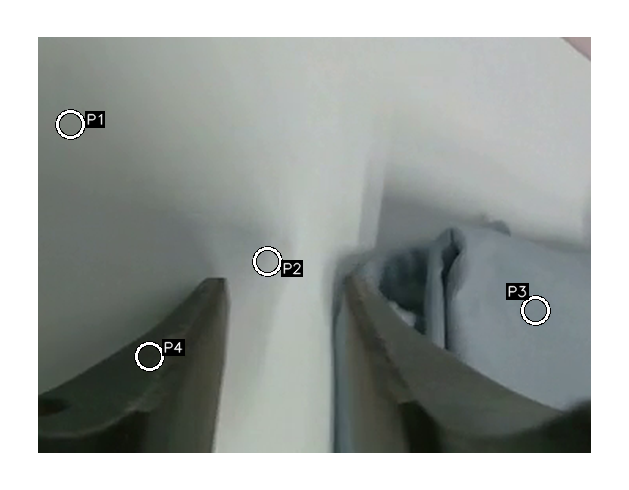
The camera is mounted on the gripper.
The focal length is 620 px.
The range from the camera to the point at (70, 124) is 0.115 metres.
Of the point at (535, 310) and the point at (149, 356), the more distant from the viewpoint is the point at (535, 310).
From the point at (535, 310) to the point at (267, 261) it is 0.131 metres.
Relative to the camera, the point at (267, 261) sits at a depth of 0.153 metres.
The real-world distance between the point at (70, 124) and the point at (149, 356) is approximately 0.050 metres.
